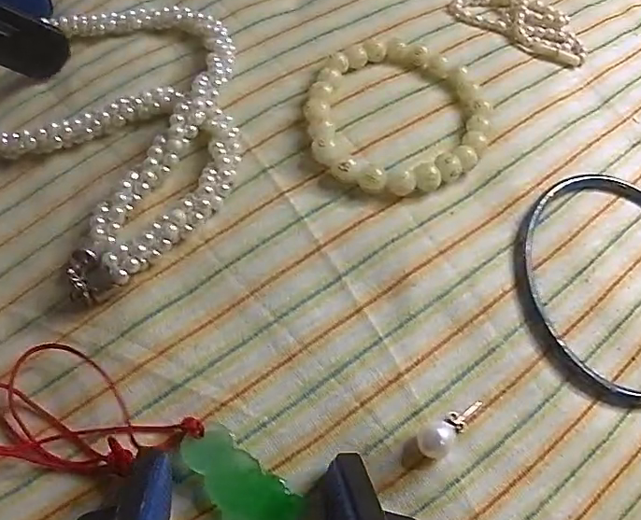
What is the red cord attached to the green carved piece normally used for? Hanging it around the neck
How far from the camera would you say the surface at (153,102) is in m? About 0.157 metres.
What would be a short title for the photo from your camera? Assorted jewellery laid out
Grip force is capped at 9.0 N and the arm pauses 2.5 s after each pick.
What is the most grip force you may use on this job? 9.0 N
Looking at this photo, what's the depth of the green jade pendant at (240,492) in m? About 0.110 metres.
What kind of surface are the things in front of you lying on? A striped cloth
What depth would a depth sensor at the camera report for the surface at (548,512) in m? About 0.113 metres.
